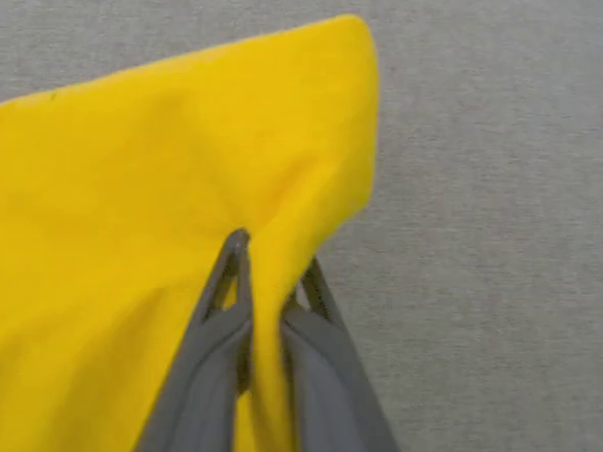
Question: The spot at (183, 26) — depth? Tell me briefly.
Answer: Looks like 9.3 inches.

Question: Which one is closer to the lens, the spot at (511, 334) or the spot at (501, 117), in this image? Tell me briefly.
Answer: Looks like the spot at (511, 334).

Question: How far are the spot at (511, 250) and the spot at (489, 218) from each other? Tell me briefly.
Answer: Best guess: 0.6 inches.

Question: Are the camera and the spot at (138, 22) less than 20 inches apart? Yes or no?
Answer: yes

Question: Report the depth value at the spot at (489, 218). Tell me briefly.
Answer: Maybe 8.8 inches.

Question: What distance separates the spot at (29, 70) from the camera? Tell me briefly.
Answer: Around 8.3 inches.

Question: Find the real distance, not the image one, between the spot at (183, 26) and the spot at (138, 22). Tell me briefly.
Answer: Straight line: 0.9 inches.

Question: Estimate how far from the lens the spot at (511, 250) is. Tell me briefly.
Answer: Somewhere near 8.6 inches.

